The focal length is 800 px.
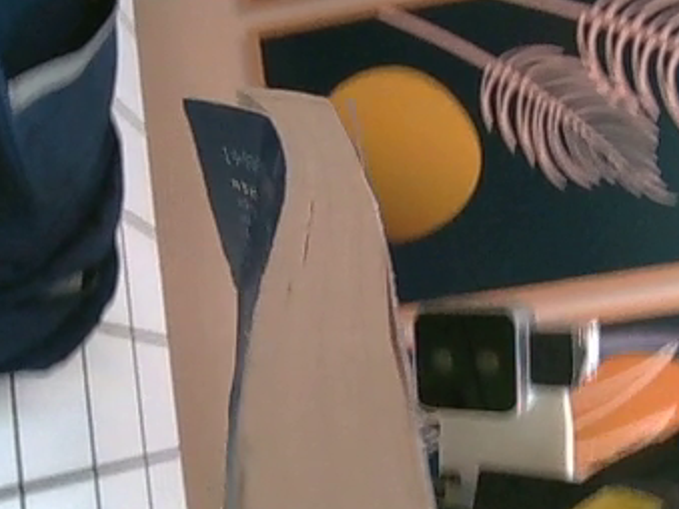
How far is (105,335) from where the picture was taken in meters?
0.57

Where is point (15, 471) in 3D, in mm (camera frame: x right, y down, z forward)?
(-171, 115, 403)

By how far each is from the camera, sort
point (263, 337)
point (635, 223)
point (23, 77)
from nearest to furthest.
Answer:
point (263, 337) < point (23, 77) < point (635, 223)

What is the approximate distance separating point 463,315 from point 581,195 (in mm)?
536

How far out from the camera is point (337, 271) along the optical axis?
6.9 cm

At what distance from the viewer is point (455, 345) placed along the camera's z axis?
0.30 metres

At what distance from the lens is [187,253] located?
2.629 ft

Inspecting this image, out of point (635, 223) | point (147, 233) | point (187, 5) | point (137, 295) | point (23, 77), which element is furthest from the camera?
point (187, 5)

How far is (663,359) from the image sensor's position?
76.0cm

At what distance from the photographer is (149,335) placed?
66.7 cm

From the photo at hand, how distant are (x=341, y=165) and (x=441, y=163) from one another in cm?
74.0

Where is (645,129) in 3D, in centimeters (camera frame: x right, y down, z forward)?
(30.0, -12.2, 79.8)

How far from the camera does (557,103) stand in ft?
2.66

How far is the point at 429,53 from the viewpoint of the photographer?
835 mm

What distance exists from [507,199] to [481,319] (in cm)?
52.4

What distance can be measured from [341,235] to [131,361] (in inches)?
22.35

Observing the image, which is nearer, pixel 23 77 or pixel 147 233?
pixel 23 77

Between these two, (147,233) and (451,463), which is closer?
(451,463)

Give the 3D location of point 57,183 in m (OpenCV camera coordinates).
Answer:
(-0.118, -0.030, 0.328)

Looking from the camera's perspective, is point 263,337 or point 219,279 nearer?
point 263,337

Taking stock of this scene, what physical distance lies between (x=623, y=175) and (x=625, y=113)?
0.205ft

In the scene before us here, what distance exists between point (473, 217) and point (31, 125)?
570 mm

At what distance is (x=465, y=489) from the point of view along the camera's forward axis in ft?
0.96
